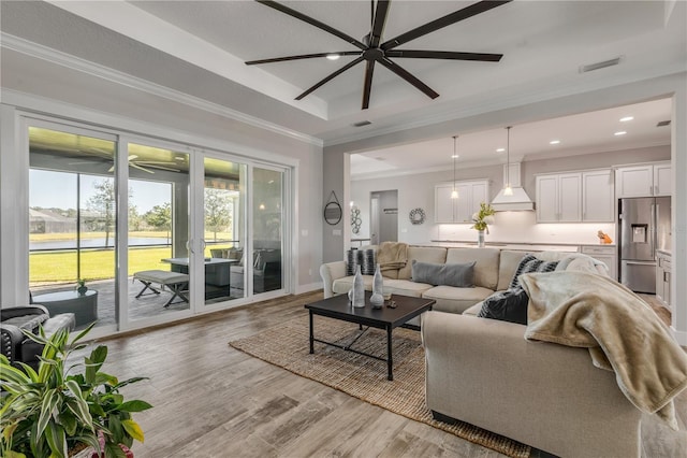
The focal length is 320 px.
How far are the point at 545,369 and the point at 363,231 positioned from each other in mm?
8580

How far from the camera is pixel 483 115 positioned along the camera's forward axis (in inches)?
168

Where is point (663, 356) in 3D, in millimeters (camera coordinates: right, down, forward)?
(1341, 532, 1318)

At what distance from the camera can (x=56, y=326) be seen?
2396mm

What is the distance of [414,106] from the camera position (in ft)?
13.9

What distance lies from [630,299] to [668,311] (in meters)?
4.55

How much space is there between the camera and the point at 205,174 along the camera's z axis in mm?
4570

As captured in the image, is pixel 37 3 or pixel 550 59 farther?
pixel 550 59

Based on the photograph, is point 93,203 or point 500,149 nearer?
point 93,203

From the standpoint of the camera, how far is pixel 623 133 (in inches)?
219

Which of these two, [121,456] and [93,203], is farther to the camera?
[93,203]

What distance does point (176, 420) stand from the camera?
2.03 meters

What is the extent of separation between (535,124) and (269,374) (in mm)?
5331

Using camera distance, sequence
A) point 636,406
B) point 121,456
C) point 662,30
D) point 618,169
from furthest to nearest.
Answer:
point 618,169, point 662,30, point 636,406, point 121,456

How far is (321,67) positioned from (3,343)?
3669 millimetres

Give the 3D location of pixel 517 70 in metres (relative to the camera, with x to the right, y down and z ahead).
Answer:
(1.87, -1.70, 3.38)

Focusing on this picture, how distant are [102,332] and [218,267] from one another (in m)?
1.59

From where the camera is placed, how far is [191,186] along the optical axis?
4.36 meters

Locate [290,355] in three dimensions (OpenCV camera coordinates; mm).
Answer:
(-507, 1203, 3006)

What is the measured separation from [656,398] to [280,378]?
2.27 meters

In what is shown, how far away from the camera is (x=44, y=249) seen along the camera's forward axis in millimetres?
3240

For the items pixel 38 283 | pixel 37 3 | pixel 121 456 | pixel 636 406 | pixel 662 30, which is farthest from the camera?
pixel 38 283

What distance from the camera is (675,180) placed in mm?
3260
